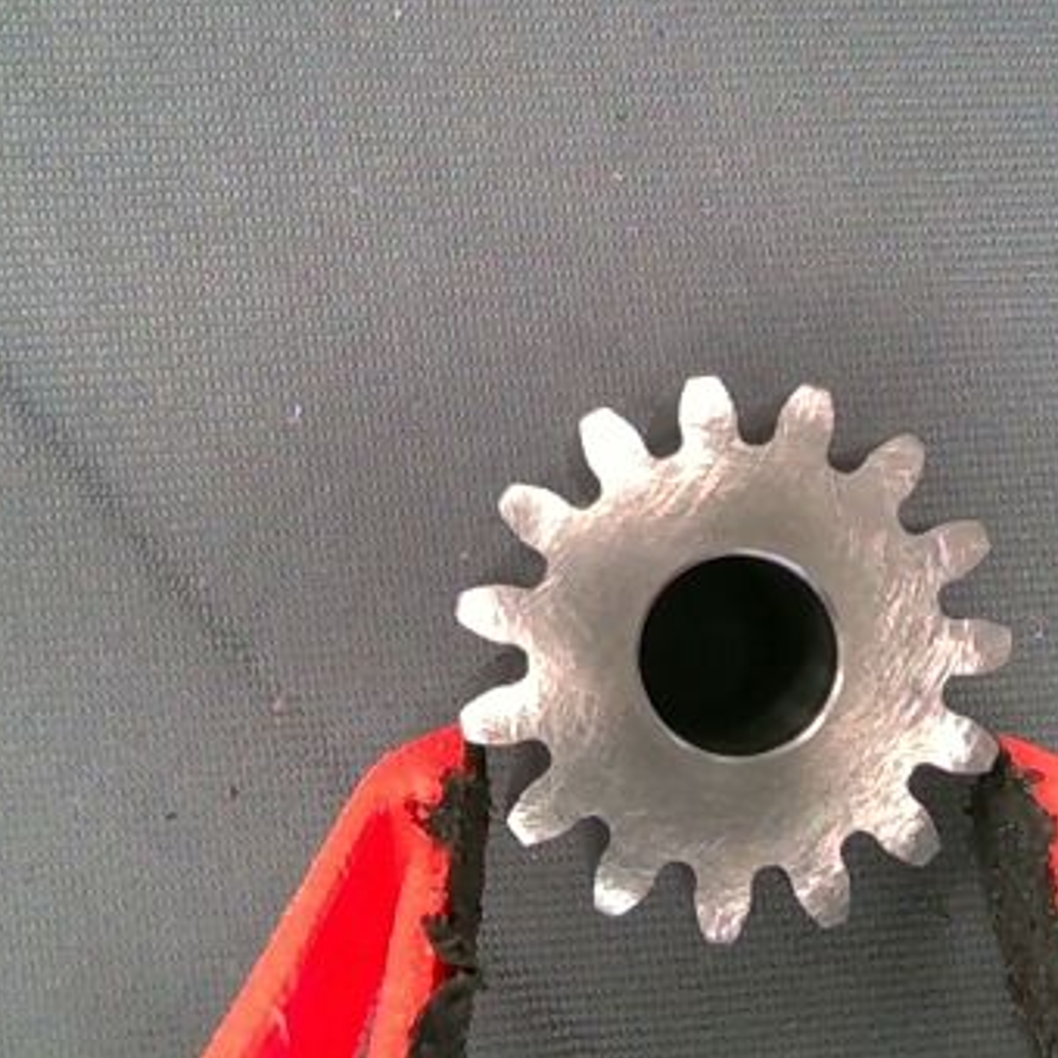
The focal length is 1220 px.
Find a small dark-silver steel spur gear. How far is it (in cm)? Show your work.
Position in the image: (732, 655)
Opposite edges: (705, 933), (751, 444)
Apparent span = √((751 - 705)² + (933 - 444)²) = 491 px
Physical span ≈ 4.0 cm
Distance = focal length · physical span / apparent span = 1220 · 4.0 / 491 = 9.9 cm
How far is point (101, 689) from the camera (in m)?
0.10
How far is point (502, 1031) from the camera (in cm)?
10.6
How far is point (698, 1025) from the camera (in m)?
0.11
